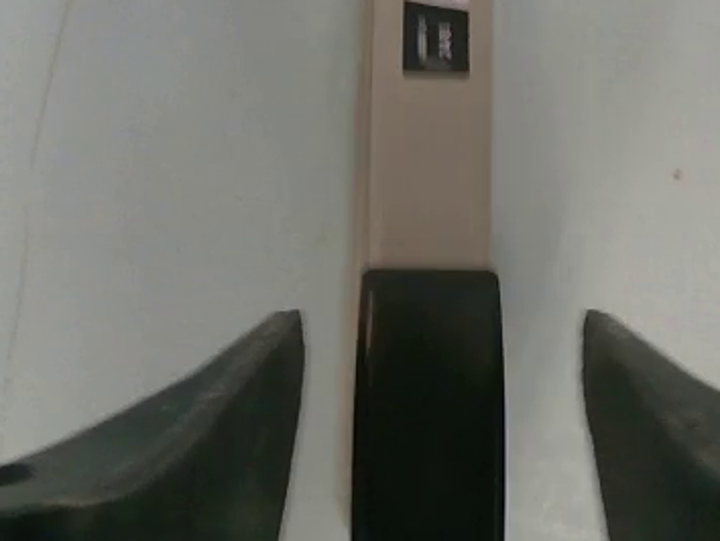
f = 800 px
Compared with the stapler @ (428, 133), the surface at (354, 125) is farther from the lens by 38 mm.
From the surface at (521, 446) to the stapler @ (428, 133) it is 84 mm.
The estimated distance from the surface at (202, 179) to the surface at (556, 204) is 86 mm.
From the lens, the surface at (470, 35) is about 159 mm away.
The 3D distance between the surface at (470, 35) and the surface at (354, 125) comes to 43 mm.
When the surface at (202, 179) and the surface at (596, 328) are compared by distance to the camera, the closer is the surface at (596, 328).
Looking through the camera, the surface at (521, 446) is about 193 mm away.
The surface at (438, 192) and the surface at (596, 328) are 41 mm apart.
